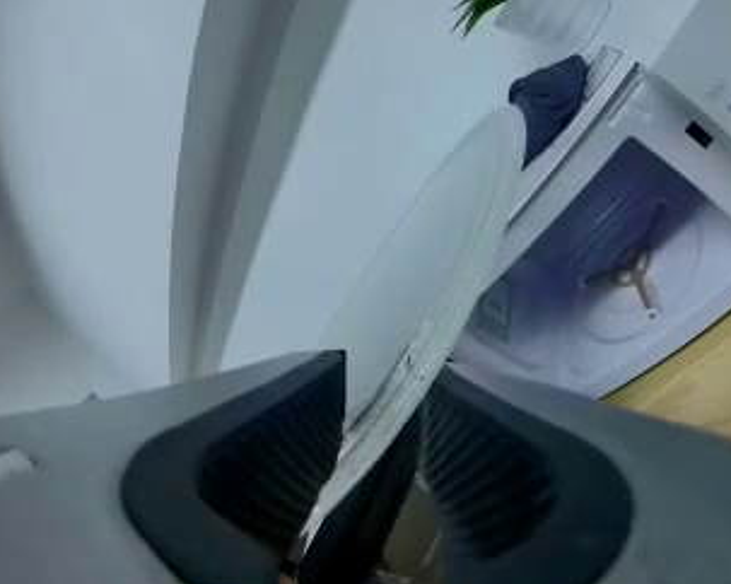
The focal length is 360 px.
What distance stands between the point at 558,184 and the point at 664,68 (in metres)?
0.114

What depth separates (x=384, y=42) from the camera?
481mm

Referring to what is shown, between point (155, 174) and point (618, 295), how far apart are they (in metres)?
0.843

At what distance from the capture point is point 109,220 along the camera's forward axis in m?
0.914

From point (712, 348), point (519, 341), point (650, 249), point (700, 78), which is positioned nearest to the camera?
point (700, 78)

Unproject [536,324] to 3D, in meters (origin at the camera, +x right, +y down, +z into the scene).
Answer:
(0.239, 0.054, 0.497)

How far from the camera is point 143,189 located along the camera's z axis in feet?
2.426

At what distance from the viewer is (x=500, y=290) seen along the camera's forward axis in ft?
1.761

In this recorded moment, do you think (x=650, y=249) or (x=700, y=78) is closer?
(x=700, y=78)

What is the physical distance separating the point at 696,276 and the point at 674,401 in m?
0.129

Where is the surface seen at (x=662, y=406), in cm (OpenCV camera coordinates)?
(29.9, 13.8, 32.2)

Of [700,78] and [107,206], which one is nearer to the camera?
[700,78]

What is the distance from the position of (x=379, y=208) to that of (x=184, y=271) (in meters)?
0.619

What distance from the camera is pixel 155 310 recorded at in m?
1.123

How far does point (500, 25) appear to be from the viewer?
11.57 inches

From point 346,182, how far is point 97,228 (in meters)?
0.833

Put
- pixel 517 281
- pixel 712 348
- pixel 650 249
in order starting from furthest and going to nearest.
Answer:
pixel 517 281
pixel 650 249
pixel 712 348

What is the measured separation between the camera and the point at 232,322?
4.173 feet

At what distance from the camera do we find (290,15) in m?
0.506

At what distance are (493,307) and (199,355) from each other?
1.481 meters

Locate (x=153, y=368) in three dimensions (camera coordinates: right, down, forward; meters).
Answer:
(-0.923, 0.369, 1.552)

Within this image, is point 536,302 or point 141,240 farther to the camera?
point 141,240

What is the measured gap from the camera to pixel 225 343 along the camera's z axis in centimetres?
141.4
